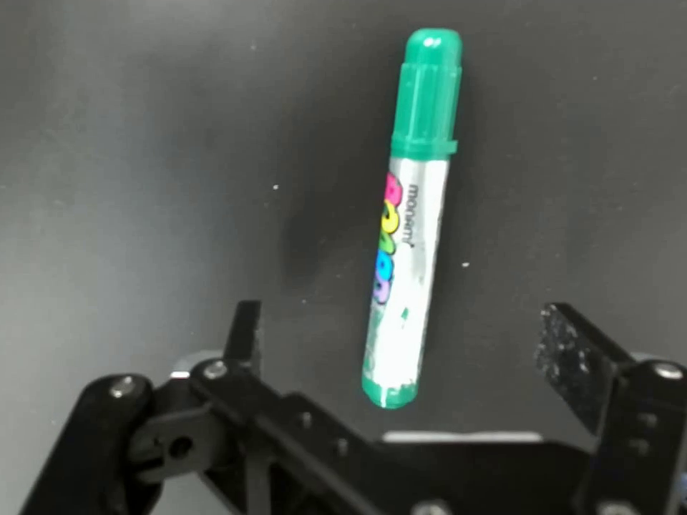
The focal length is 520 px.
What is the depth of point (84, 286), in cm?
17.4
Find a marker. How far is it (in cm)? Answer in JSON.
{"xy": [414, 222], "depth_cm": 15.2}
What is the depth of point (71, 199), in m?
0.162
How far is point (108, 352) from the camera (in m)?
0.184
